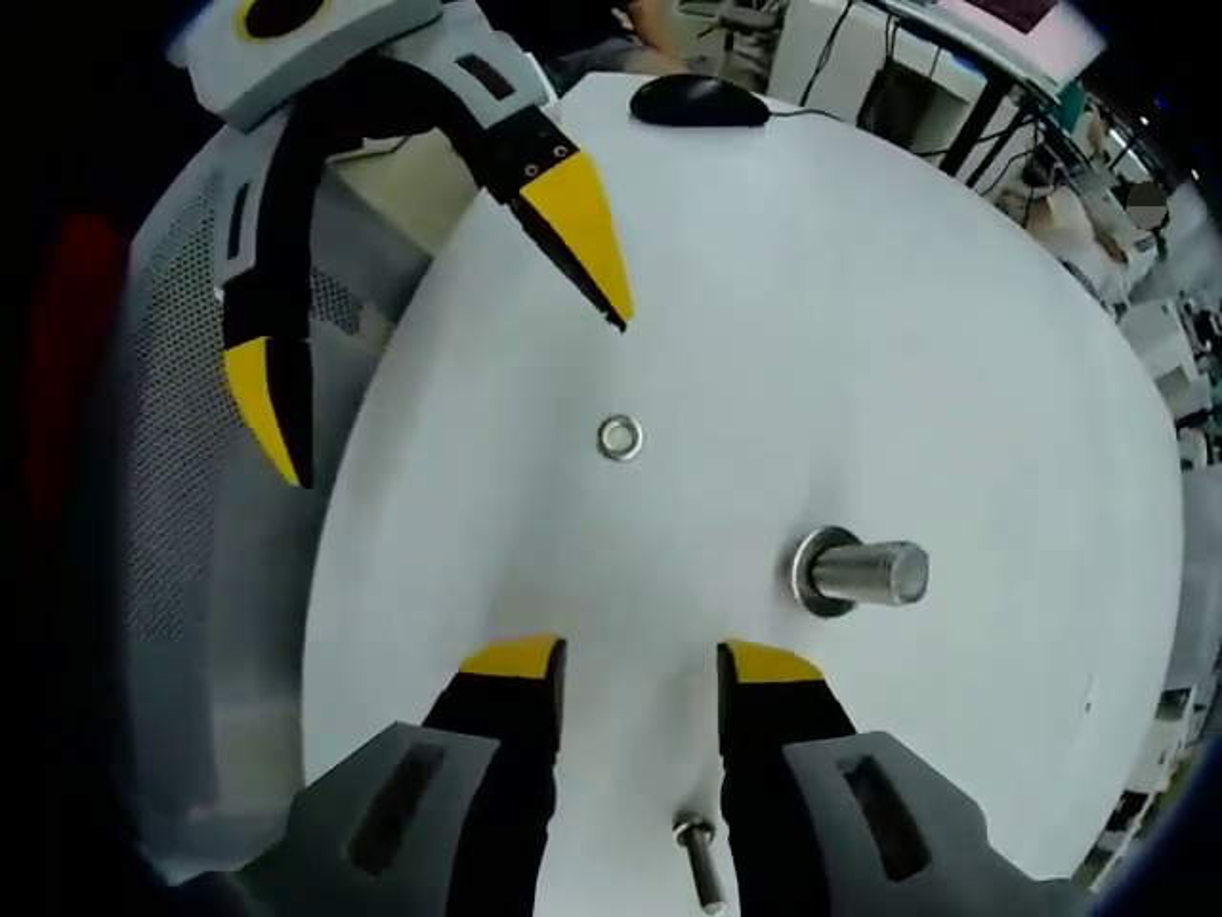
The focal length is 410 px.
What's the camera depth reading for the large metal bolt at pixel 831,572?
Approx. 12.7 cm
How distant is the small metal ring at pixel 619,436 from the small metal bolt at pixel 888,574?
Approx. 11.8 cm
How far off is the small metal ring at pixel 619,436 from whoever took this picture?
Approx. 17.2 cm
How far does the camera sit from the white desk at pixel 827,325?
Approx. 18.3 cm
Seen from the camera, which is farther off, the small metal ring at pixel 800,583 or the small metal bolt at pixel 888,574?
The small metal ring
